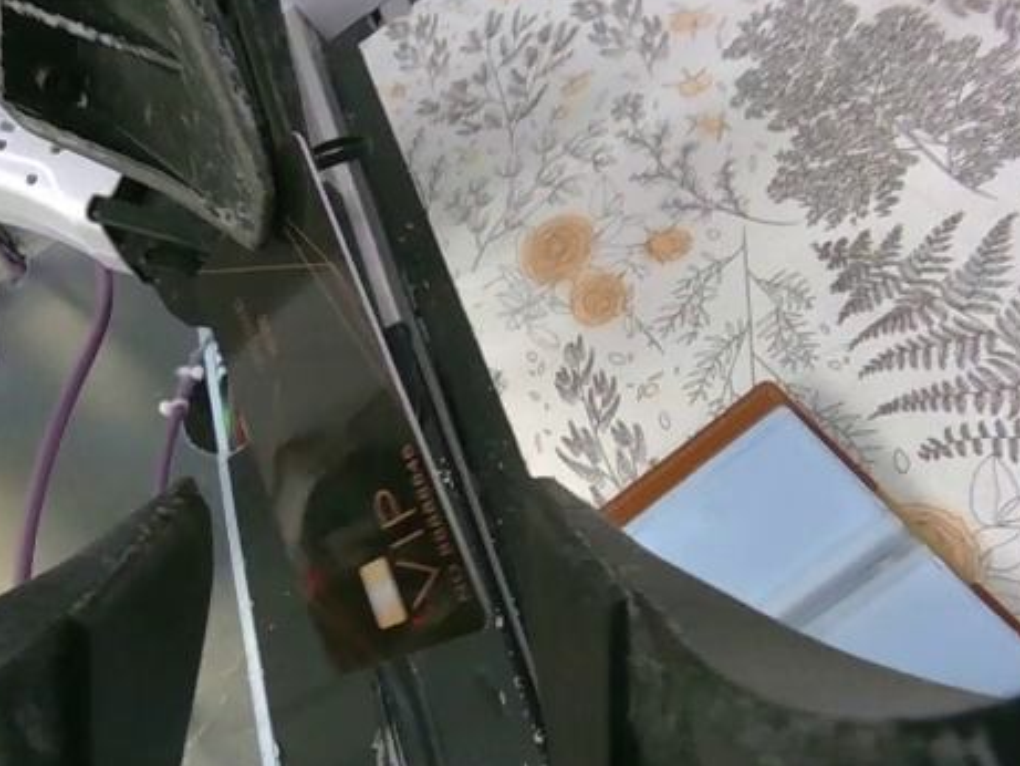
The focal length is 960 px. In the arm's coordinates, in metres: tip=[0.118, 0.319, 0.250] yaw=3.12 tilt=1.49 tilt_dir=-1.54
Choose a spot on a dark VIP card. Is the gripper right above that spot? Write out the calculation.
Dark VIP card: pixel (357, 501)
Going straight down, the gripper lands at: (390, 514)
Gap right in the image: about -0.007 m
Gap up in the image: about 0.005 m
Image right, in the arm's axes = (cos(yaw), sin(yaw)) = (cos(3.12), sin(3.12)) = (-1.000, 0.022)
Image up, in the arm's axes = (-sin(yaw), cos(yaw)) = (-0.022, -1.000)
Move = gap right * image right + gap up * image up = -0.007 * (-1.000, 0.022) + 0.005 * (-0.022, -1.000) = (0.007, -0.005) m
New position = tip + move = (0.118, 0.319) + (0.007, -0.005) = (0.125, 0.314) m
Length of the move = sqrt(0.007^2 + (-0.005)^2) = 0.009 m
Lined up (within 0.02 m)? 0.009 < 0.02, so yes
